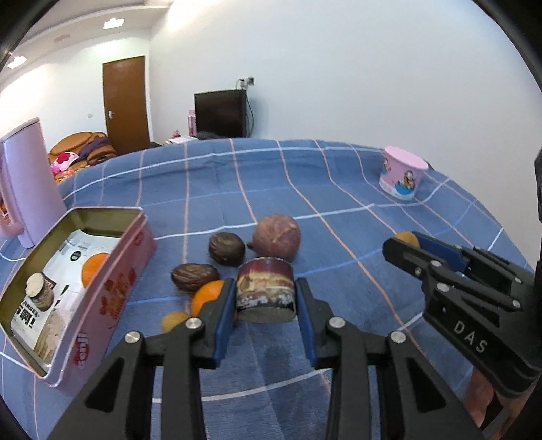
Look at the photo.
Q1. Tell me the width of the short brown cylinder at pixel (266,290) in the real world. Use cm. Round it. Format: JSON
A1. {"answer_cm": 3}

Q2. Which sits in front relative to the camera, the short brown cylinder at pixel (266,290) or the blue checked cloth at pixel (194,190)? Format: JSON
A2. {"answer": "short brown cylinder"}

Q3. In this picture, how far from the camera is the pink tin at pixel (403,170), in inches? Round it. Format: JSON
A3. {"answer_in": 13}

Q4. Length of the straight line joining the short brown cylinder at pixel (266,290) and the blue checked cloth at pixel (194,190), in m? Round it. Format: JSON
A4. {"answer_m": 0.27}

